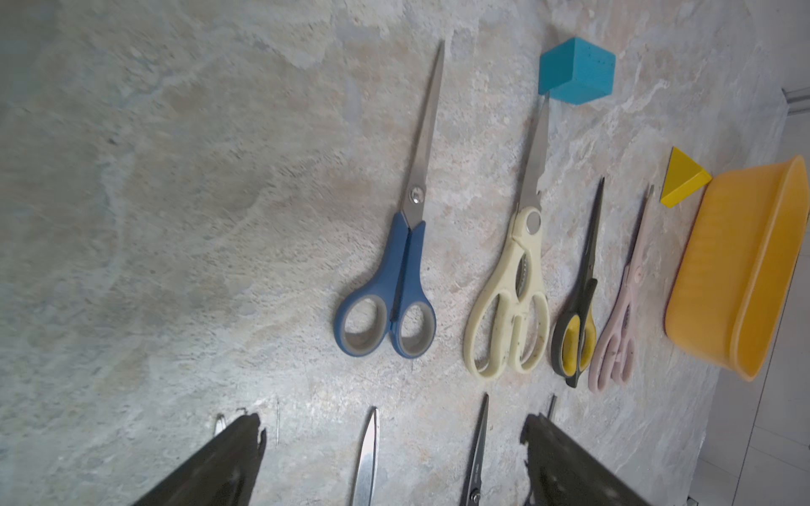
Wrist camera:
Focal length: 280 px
**Operator question: how far should I jog the arm left/right and up/down to center on the teal block at pixel column 578, row 71?**
Right 0.120 m; up 0.110 m

**Lateral shift needed to align the end effector with the yellow block at pixel column 681, row 178?**
Right 0.308 m

**how much further forward from the jaw tips to the yellow block at pixel column 681, row 178**
0.248 m

**Please tell me how far I should go up or down in the gripper frame to center on the yellow block at pixel column 681, row 178.**
Up 0.029 m

**Robot, how far forward along the approach axis is the teal block at pixel column 578, row 71 from your fingertips?**
0.155 m

